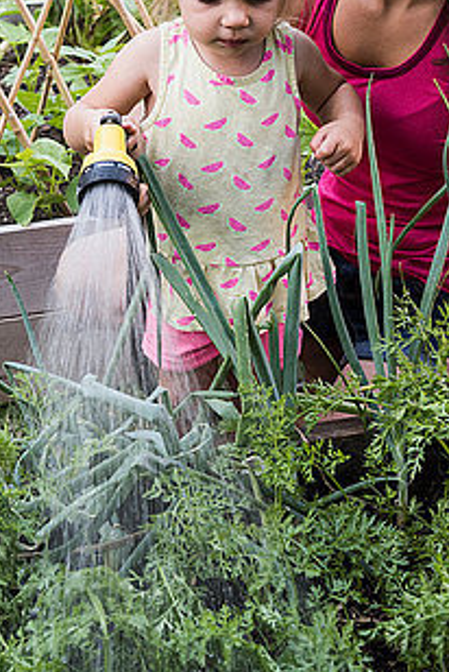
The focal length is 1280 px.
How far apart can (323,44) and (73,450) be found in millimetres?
1032

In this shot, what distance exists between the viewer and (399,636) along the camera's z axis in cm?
113

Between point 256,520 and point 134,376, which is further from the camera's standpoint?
point 134,376

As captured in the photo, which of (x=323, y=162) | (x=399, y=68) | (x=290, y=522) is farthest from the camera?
(x=399, y=68)

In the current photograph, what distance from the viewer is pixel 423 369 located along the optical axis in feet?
3.94

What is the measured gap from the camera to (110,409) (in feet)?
4.08

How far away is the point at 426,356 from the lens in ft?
5.32

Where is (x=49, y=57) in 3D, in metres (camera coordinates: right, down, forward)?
(-0.30, -0.47, 2.15)

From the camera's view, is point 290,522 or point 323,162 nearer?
point 290,522

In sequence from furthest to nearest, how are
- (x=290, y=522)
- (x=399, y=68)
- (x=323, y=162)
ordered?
1. (x=399, y=68)
2. (x=323, y=162)
3. (x=290, y=522)

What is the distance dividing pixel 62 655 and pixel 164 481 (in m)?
0.18

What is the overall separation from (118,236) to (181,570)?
46cm

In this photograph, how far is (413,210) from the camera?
2078 mm

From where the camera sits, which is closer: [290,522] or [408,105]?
[290,522]

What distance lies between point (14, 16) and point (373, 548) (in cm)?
228

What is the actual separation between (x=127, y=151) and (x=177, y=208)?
26 centimetres

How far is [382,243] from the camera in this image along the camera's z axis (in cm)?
132

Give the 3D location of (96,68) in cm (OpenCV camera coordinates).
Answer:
(-24, -50, 237)

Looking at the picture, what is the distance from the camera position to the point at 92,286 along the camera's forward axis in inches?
65.4

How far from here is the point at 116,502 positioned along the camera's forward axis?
1158 millimetres

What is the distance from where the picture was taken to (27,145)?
2.22 m

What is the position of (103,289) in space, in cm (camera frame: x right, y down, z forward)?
(-16, -6, 166)

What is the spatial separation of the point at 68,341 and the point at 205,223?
25 centimetres
